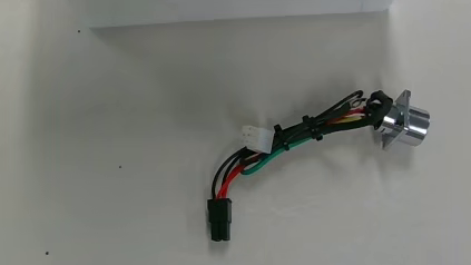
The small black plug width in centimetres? 1.4 centimetres
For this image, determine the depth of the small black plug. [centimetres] 27.6 centimetres
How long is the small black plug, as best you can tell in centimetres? 2.5 centimetres
